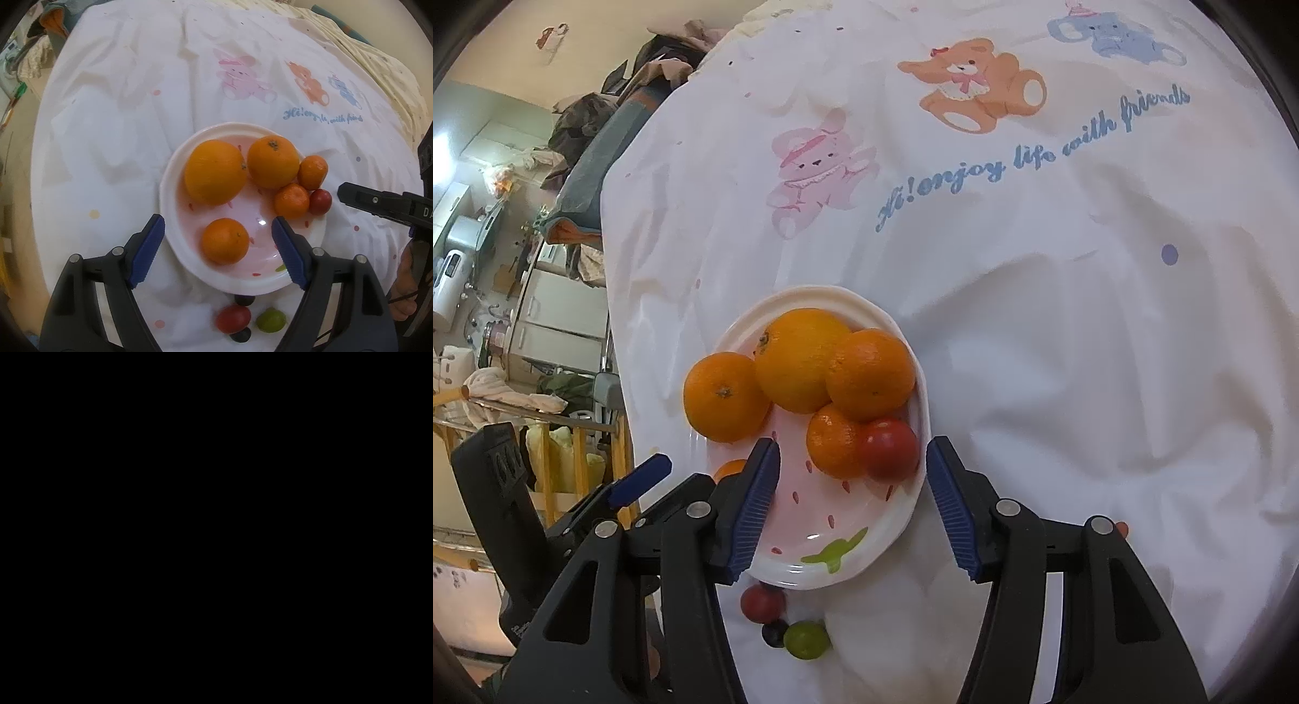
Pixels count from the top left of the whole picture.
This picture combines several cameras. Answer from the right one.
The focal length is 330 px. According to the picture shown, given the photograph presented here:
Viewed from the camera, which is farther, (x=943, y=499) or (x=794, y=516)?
(x=794, y=516)

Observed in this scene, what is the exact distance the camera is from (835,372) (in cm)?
15.8

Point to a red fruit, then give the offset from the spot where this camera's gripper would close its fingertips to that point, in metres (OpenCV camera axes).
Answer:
[890,449], offset (0.015, 0.002, 0.013)

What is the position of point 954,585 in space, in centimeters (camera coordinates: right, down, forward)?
(5.1, 11.3, 13.4)

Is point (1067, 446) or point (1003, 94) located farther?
point (1003, 94)

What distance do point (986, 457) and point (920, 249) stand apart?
0.387ft

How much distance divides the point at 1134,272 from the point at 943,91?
0.20 metres

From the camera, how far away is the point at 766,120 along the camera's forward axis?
320mm

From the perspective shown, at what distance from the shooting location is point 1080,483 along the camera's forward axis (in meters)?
0.12

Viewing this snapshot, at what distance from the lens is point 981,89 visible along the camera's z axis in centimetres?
17.8

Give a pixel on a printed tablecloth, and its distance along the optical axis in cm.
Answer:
(1082, 325), 12.7 cm

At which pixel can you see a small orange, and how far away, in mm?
(833, 440), 167 mm

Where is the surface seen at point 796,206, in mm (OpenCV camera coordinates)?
(-49, -132, 263)

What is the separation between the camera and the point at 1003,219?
0.508 ft

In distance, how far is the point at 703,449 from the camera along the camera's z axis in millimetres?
243

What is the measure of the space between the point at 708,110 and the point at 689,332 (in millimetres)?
426

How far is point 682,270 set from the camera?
33.7 cm

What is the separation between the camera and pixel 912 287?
0.603 feet

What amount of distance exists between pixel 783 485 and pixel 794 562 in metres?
0.06

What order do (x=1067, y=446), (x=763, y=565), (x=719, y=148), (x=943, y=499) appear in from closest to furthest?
1. (x=943, y=499)
2. (x=1067, y=446)
3. (x=763, y=565)
4. (x=719, y=148)
